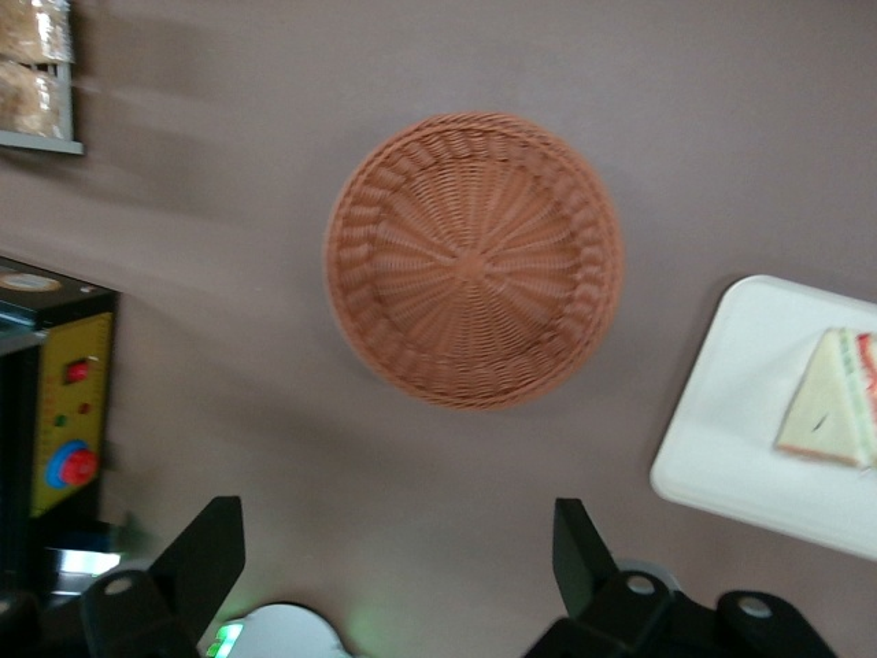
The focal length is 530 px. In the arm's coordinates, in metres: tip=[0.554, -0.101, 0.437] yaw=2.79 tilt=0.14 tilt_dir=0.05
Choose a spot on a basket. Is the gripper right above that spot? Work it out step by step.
Basket: pixel (473, 262)
Spot straight below the gripper: (480, 298)
Offset right in the picture ≈ -0.007 m
Offset up in the picture ≈ 0.038 m
Picture right, in the arm's axes = (cos(yaw), sin(yaw)) = (cos(2.79), sin(2.79)) = (-0.939, 0.344)
Picture up, in the arm's axes = (-sin(yaw), cos(yaw)) = (-0.344, -0.939)
Move = offset right × picture right + offset up × picture up = -0.007 × (-0.939, 0.344) + 0.038 × (-0.344, -0.939) = (-0.006, -0.038) m
Goal = tip + move = (0.554, -0.101) + (-0.006, -0.038) = (0.548, -0.139) m
Length of the move = √((-0.006)² + (-0.038)²) = 0.038 m
Lined up (within 0.02 m)? 0.038 ≥ 0.02, so no
